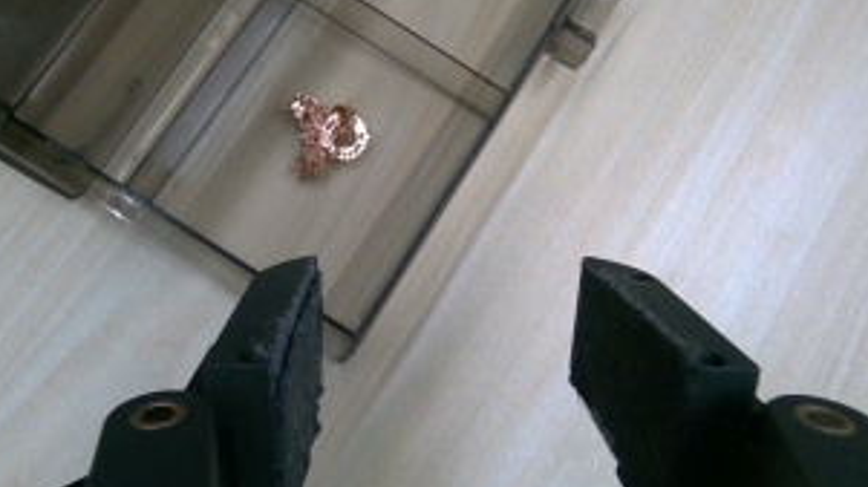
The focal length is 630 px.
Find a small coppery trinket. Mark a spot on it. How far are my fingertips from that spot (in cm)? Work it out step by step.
Where the fingertips would meet: at (448, 309), depth ~ 11.4 cm
Small coppery trinket: at (333, 131), depth ~ 17.1 cm
Forward = object depth - fingertip depth = 17.1 - 11.4 = 5.7 cm
Right of the fingertips ~ -2.7 cm
Down from the fingertips ~ -4.5 cm
Straight-line distance = sqrt(forward**2 + right**2 + down**2) = sqrt(5.7**2 + (-2.7)**2 + (-4.5)**2) = 7.7 cm
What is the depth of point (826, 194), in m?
0.179
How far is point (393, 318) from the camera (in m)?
0.166
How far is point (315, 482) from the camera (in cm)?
15.8
